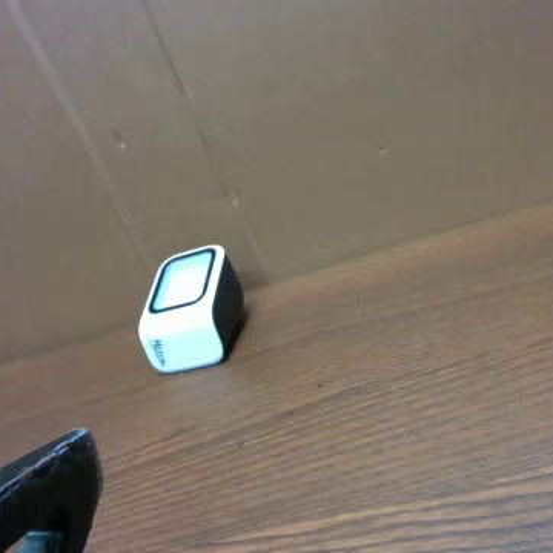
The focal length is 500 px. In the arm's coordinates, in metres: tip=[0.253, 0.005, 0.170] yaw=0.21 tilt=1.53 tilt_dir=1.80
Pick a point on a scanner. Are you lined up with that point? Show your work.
Scanner: pixel (188, 309)
Going straight down, the gripper lands: below the image
Offset right in the image ≈ -0.210 m
Offset up in the image ≈ 0.367 m
Image right, in the arm's axes = (cos(yaw), sin(yaw)) = (cos(0.21), sin(0.21)) = (0.978, 0.208)
Image up, in the arm's axes = (-sin(yaw), cos(yaw)) = (-0.208, 0.978)
Move = offset right · image right + offset up · image up = -0.210 · (0.978, 0.208) + 0.367 · (-0.208, 0.978) = (-0.282, 0.315) m
Target = tip + move = (0.253, 0.005) + (-0.282, 0.315) = (-0.029, 0.320) m
Length of the move = √((-0.282)² + 0.315²) = 0.423 m
Lined up (within 0.02 m)? 0.423 ≥ 0.02, so no
